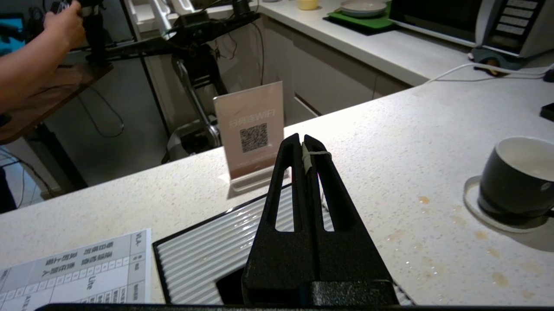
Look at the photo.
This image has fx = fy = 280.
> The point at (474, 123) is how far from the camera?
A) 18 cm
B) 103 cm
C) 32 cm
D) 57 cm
D
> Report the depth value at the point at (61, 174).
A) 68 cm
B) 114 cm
B
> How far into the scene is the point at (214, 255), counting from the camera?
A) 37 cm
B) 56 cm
A
